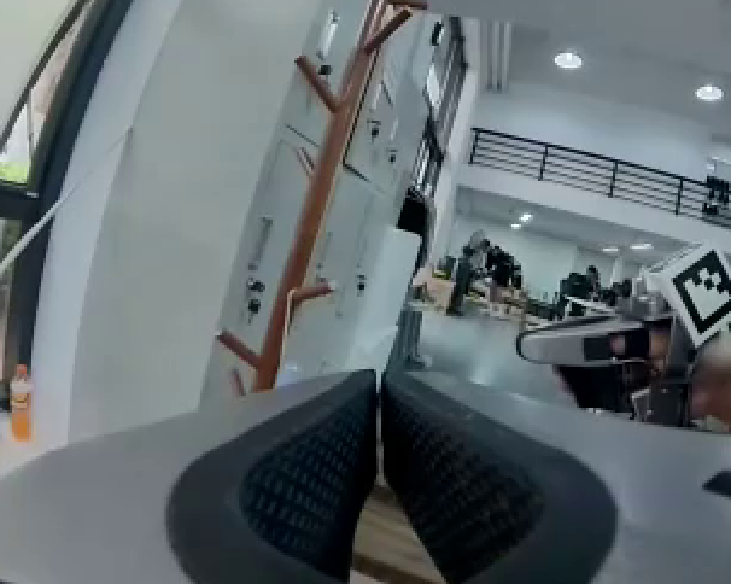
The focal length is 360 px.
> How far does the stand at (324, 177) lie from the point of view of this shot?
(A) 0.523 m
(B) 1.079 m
A
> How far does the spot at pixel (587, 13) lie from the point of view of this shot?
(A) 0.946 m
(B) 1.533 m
B
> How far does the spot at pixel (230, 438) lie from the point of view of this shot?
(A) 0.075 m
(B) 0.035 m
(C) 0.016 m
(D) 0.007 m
A
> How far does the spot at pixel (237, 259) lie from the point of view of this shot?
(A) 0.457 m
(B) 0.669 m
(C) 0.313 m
B
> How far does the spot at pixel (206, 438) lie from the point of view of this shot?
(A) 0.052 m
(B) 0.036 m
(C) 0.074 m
C
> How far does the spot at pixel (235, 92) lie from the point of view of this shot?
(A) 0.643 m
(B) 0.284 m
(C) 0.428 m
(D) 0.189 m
A
